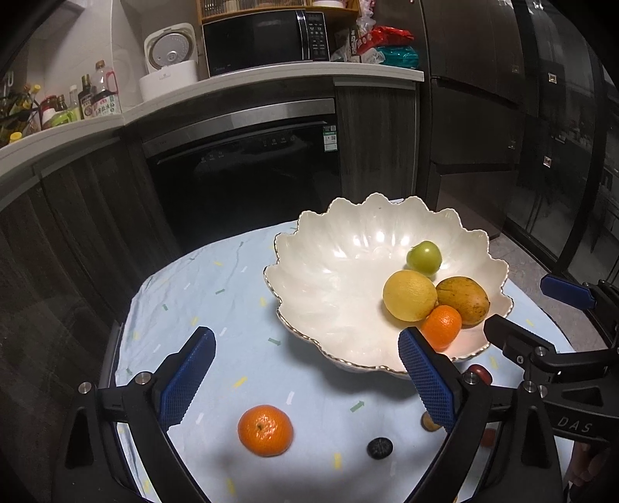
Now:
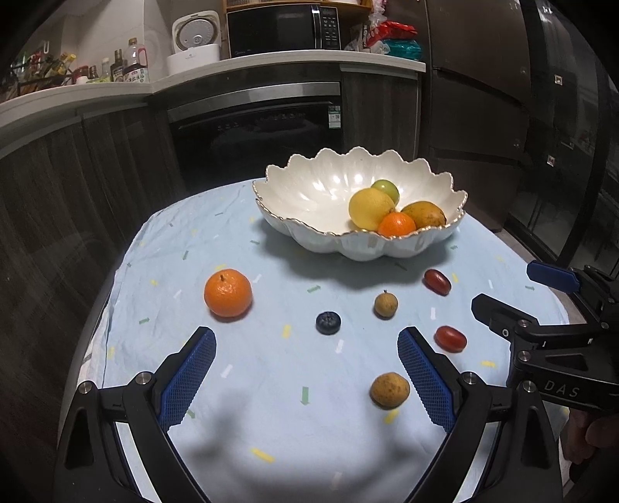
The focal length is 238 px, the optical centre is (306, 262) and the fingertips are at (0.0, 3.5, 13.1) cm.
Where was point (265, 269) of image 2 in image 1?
[296, 383]
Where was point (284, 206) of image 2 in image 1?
[303, 288]
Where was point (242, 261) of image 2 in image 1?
[265, 373]
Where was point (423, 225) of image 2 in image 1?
[469, 317]
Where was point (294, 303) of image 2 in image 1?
[337, 427]
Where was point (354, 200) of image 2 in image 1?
[391, 289]
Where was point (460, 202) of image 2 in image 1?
[501, 277]
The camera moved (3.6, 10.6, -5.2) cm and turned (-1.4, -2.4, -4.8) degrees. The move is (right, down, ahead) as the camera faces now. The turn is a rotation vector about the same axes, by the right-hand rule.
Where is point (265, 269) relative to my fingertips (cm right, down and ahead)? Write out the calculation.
Same point in image 1: (296, 383)
Lens distortion: too large to triangulate
Depth by eye ≈ 26.8 cm
Right of the camera = (x − centre x) × depth ÷ focal length = (265 − 306) × 26.8 ÷ 238 = -4.6 cm
Down from the camera = (y − centre y) × depth ÷ focal length = (269 − 262) × 26.8 ÷ 238 = 0.8 cm
From the fingertips = (right, down, depth) − fingertips = (-4.6, 0.8, 26.8) − (0.0, 3.5, 13.1) = (-4.6, -2.7, 13.7) cm
Between the fingers? no
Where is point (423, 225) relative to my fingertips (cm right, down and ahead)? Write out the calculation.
Same point in image 1: (469, 317)
Lens distortion: too large to triangulate
Depth by eye ≈ 24.8 cm
Right of the camera ≈ 13.4 cm
Down from the camera ≈ -4.2 cm
From the fingertips = (right, down, depth) − fingertips = (13.4, -4.2, 24.8) − (0.0, 3.5, 13.1) = (13.4, -7.7, 11.7) cm
Between the fingers? no
